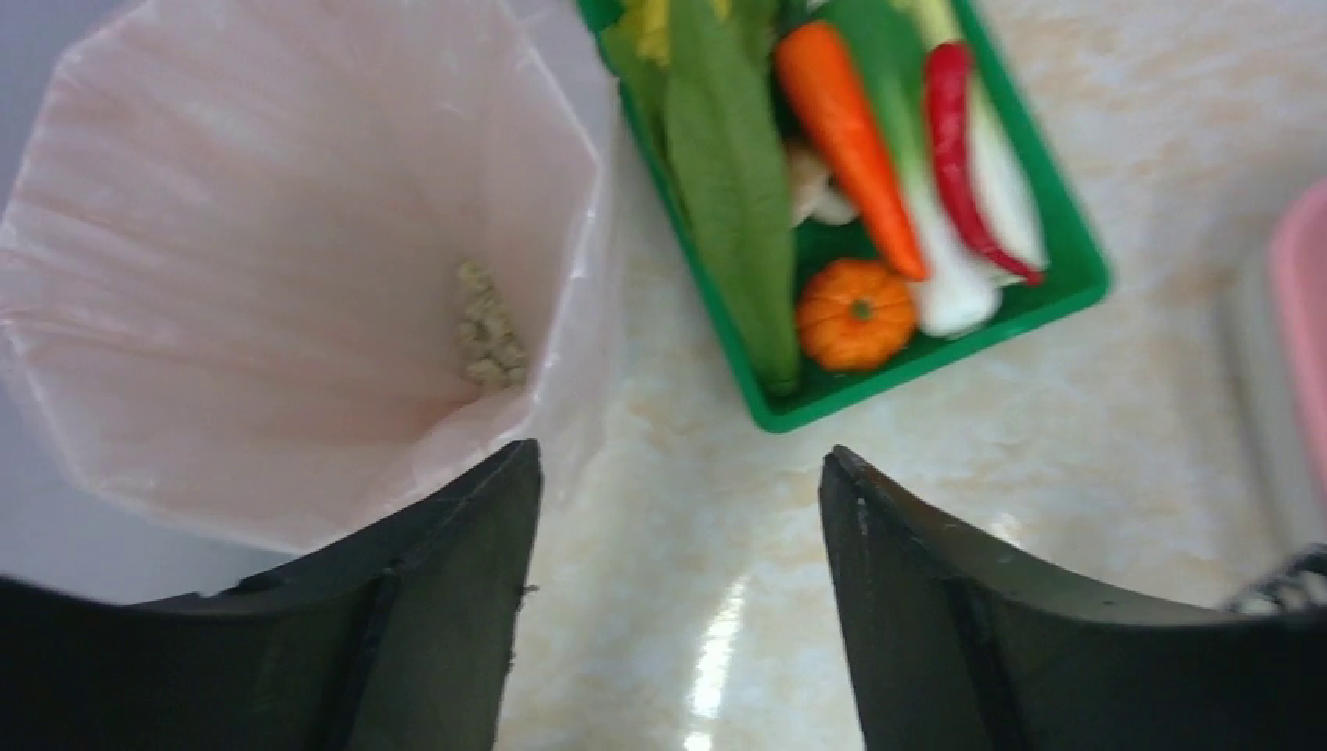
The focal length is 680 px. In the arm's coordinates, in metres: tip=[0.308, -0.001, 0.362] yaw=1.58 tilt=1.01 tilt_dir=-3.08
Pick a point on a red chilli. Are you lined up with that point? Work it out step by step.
Red chilli: at (952, 58)
Spot straight below the gripper: (716, 468)
Offset right in the picture ≈ 0.149 m
Offset up in the picture ≈ 0.250 m
Picture right, in the arm's axes = (cos(yaw), sin(yaw)) = (cos(1.58), sin(1.58)) = (-0.009, 1.000)
Picture up, in the arm's axes = (-sin(yaw), cos(yaw)) = (-1.000, -0.009)
Move = offset right × picture right + offset up × picture up = 0.149 × (-0.009, 1.000) + 0.250 × (-1.000, -0.009) = (-0.251, 0.147) m
New position = tip + move = (0.308, -0.001) + (-0.251, 0.147) = (0.057, 0.146) m
Length of the move = √((-0.251)² + 0.147²) = 0.291 m
Lined up (within 0.02 m)? 0.291 ≥ 0.02, so no
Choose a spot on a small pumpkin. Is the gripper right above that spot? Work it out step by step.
Small pumpkin: at (855, 305)
Spot straight below the gripper: (716, 468)
Offset right in the picture ≈ 0.092 m
Offset up in the picture ≈ 0.106 m
Picture right, in the arm's axes = (cos(yaw), sin(yaw)) = (cos(1.58), sin(1.58)) = (-0.009, 1.000)
Picture up, in the arm's axes = (-sin(yaw), cos(yaw)) = (-1.000, -0.009)
Move = offset right × picture right + offset up × picture up = 0.092 × (-0.009, 1.000) + 0.106 × (-1.000, -0.009) = (-0.107, 0.091) m
New position = tip + move = (0.308, -0.001) + (-0.107, 0.091) = (0.201, 0.090) m
Length of the move = √((-0.107)² + 0.091²) = 0.140 m
Lined up (within 0.02 m)? 0.140 ≥ 0.02, so no
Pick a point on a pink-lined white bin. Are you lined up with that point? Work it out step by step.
Pink-lined white bin: at (1279, 301)
Spot straight below the gripper: (716, 468)
Offset right in the picture ≈ 0.338 m
Offset up in the picture ≈ 0.099 m
Picture right, in the arm's axes = (cos(yaw), sin(yaw)) = (cos(1.58), sin(1.58)) = (-0.009, 1.000)
Picture up, in the arm's axes = (-sin(yaw), cos(yaw)) = (-1.000, -0.009)
Move = offset right × picture right + offset up × picture up = 0.338 × (-0.009, 1.000) + 0.099 × (-1.000, -0.009) = (-0.102, 0.337) m
New position = tip + move = (0.308, -0.001) + (-0.102, 0.337) = (0.206, 0.336) m
Length of the move = √((-0.102)² + 0.337²) = 0.352 m
Lined up (within 0.02 m)? 0.352 ≥ 0.02, so no
